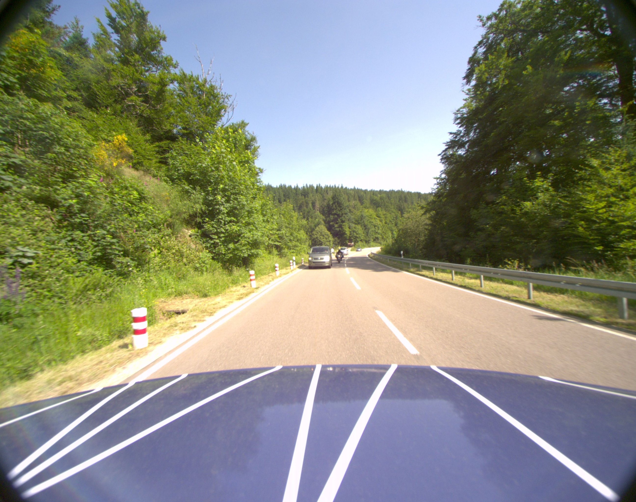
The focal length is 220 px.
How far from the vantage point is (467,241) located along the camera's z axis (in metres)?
22.2

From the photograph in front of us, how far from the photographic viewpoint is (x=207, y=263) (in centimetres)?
1136

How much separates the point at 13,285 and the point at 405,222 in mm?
62730

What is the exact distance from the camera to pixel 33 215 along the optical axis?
6.16 meters

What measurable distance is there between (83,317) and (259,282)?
7199 millimetres

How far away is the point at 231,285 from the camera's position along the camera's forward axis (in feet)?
36.6

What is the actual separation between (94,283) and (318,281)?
336 inches

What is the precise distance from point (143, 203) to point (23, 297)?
6545 mm

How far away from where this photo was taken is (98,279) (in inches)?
259

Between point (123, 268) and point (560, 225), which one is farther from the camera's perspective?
point (560, 225)

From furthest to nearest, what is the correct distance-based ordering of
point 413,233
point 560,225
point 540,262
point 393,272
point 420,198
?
point 420,198 → point 413,233 → point 393,272 → point 540,262 → point 560,225

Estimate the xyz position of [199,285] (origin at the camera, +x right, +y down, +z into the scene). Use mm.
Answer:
(-4751, 1257, 8859)

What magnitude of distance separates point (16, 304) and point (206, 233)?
7912 mm

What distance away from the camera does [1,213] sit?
18.5ft

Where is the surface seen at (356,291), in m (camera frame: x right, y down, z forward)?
(1.47, 1.51, 8.82)

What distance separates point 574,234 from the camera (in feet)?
29.7

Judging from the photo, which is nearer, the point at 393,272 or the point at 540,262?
the point at 540,262

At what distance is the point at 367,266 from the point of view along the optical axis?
68.6 ft

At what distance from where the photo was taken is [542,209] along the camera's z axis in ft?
36.0

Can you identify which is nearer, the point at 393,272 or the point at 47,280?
the point at 47,280

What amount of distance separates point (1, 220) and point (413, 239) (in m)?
59.5

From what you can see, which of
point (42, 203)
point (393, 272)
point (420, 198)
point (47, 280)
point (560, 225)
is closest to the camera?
point (47, 280)

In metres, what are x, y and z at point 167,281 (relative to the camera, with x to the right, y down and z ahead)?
(-5.53, 1.02, 8.12)
